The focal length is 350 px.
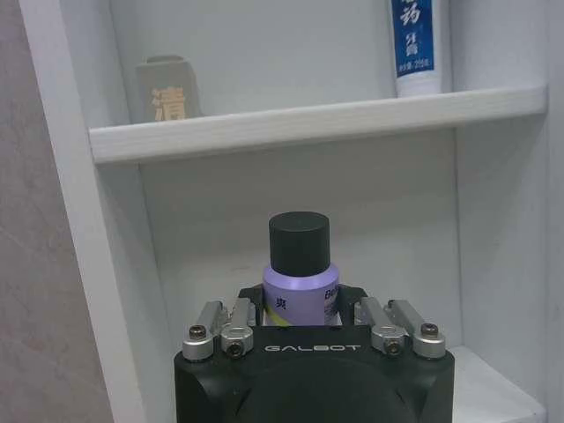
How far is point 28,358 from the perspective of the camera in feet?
0.963

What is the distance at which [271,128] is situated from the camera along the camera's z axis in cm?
18.7

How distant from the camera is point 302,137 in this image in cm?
19.0

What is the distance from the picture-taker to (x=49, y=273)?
0.920 ft

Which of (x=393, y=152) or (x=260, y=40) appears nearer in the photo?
(x=260, y=40)

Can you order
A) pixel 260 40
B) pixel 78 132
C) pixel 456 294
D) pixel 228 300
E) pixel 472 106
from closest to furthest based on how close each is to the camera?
pixel 78 132 → pixel 472 106 → pixel 260 40 → pixel 228 300 → pixel 456 294

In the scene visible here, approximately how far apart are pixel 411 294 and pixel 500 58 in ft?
0.640

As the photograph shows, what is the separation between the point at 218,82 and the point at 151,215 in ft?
0.368

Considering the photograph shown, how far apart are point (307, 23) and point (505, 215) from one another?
0.203 meters

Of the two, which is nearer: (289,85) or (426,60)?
(426,60)

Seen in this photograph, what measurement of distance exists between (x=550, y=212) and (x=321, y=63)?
0.186 metres

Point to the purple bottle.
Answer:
(300,277)

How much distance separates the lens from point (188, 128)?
0.180 metres

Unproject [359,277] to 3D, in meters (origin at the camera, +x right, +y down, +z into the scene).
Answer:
(0.066, 0.053, 0.299)

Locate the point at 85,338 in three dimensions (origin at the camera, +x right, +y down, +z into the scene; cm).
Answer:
(-16.9, 10.5, 29.4)

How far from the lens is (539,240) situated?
0.742 ft

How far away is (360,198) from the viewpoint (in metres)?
0.286

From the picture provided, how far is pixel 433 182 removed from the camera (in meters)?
0.294
